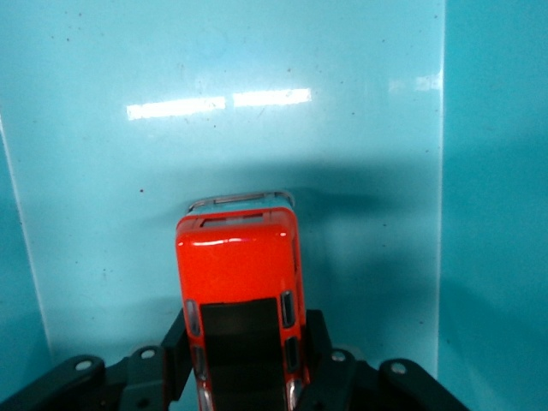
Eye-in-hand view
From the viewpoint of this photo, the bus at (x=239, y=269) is 0.12 meters away.
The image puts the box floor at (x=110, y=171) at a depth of 0.17 meters.
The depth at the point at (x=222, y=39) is 0.16 meters.
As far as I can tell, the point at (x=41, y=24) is 0.16 meters from the camera.
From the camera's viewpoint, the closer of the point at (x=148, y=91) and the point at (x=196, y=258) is the point at (x=196, y=258).
